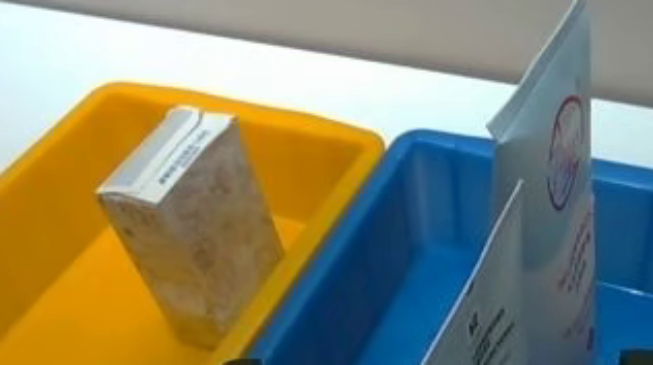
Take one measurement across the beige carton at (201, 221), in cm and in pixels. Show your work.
Actual span ~ 6.9 cm
Opposite edges: (132, 262), (261, 187)
Span in pixels = sqrt((261 - 132)**2 + (262 - 187)**2) = 149 px
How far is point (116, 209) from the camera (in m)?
0.340
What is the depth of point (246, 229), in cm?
38.7
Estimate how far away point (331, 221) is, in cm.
36.1
